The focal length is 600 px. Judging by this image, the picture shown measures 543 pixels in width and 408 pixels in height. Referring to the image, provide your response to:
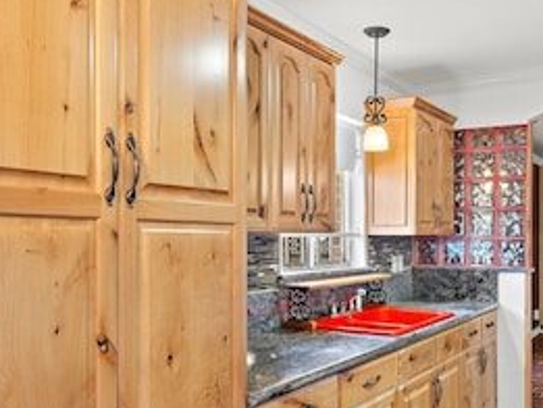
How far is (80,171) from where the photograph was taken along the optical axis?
1299mm

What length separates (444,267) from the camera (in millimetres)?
4375

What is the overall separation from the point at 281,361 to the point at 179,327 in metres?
0.84

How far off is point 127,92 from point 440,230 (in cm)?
320

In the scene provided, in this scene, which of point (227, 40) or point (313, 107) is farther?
point (313, 107)

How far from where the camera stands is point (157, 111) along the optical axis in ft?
4.88

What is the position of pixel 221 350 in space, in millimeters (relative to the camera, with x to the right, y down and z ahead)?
(-131, 405, 1647)

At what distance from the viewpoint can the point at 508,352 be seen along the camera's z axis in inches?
160

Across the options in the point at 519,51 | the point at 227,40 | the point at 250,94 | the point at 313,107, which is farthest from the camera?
the point at 519,51

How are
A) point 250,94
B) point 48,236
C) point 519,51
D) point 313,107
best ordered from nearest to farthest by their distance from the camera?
point 48,236, point 250,94, point 313,107, point 519,51

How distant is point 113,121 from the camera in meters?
1.37

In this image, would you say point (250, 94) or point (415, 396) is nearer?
point (250, 94)

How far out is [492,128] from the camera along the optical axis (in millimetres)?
4380

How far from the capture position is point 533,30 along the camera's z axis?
11.3 feet

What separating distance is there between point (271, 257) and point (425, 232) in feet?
4.42

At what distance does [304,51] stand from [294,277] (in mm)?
1188

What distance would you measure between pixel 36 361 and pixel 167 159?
557 millimetres

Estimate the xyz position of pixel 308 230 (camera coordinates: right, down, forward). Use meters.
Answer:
(0.18, 0.12, 2.68)

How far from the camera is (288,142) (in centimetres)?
258

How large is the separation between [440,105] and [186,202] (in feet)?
11.5

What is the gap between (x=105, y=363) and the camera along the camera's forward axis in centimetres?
132

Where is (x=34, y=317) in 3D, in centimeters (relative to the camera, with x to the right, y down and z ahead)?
(-45, 22, 120)

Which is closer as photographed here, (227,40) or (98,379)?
(98,379)
